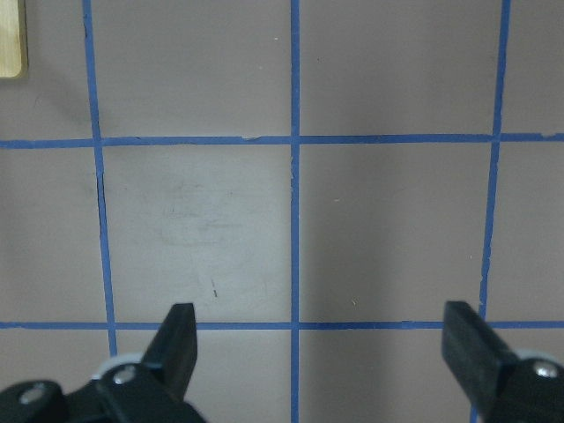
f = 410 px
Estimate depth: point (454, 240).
20.1 inches
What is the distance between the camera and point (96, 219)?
20.1 inches
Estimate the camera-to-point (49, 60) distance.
18.9 inches
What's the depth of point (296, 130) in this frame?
19.3 inches
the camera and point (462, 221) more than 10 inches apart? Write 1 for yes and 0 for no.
1
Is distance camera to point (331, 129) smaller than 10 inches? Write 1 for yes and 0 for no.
0
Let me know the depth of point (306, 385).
21.5 inches
